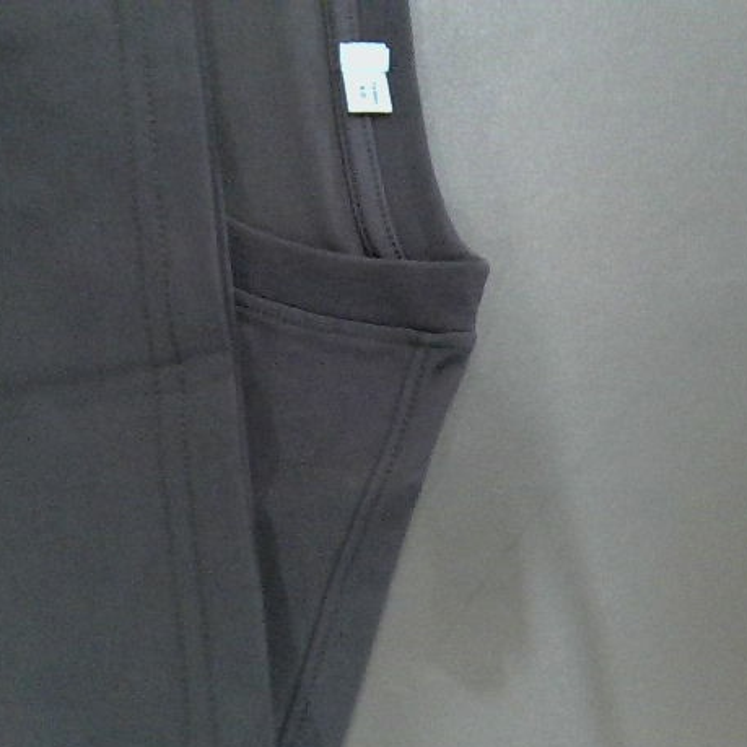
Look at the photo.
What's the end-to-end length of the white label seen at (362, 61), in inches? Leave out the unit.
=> 0.8
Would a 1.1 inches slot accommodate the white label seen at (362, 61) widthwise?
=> Yes.
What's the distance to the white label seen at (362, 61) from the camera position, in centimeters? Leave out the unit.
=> 20.4
